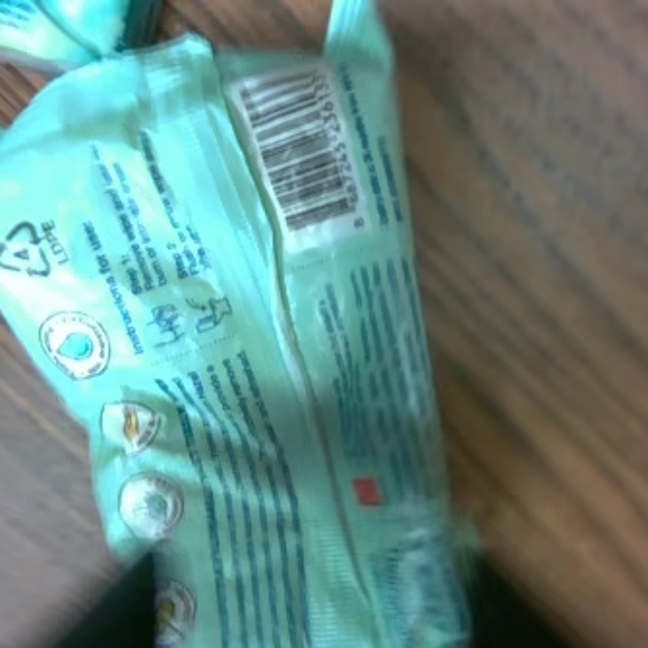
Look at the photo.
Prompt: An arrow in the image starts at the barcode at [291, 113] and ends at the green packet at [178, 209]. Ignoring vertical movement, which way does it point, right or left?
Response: left

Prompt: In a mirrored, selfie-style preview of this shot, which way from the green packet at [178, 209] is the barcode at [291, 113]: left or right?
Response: left

